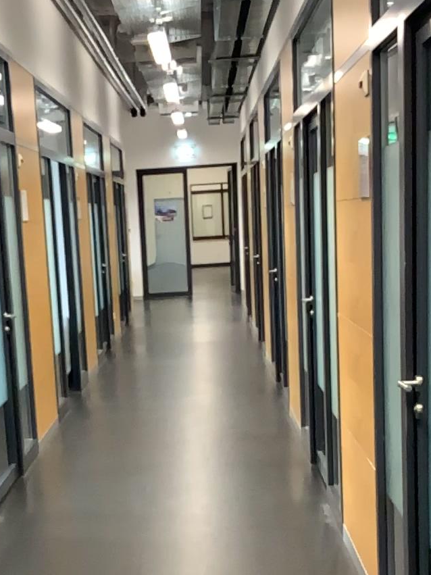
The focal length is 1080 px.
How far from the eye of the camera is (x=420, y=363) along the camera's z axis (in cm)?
392

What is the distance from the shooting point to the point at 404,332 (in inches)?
154

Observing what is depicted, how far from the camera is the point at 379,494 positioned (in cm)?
409

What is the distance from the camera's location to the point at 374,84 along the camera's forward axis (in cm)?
388

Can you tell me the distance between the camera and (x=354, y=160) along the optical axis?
13.2 feet
